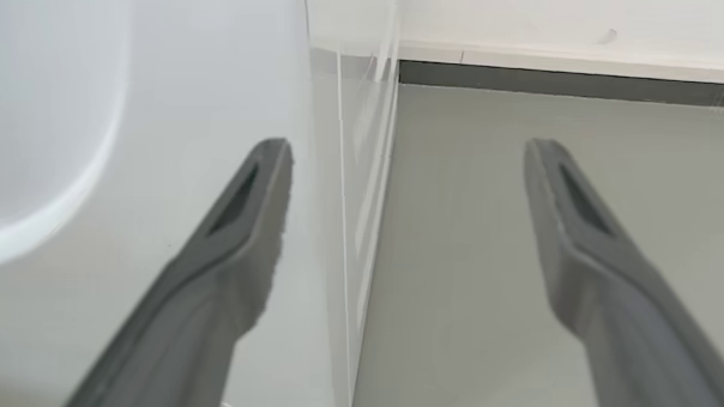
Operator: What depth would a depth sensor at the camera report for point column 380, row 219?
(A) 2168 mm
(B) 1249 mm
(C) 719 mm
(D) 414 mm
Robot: C
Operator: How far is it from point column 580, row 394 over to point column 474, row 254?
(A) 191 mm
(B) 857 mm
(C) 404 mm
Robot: A
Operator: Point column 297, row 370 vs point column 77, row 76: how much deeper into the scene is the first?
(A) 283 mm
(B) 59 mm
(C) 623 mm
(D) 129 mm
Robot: D
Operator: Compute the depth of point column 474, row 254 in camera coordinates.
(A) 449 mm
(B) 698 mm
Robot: B
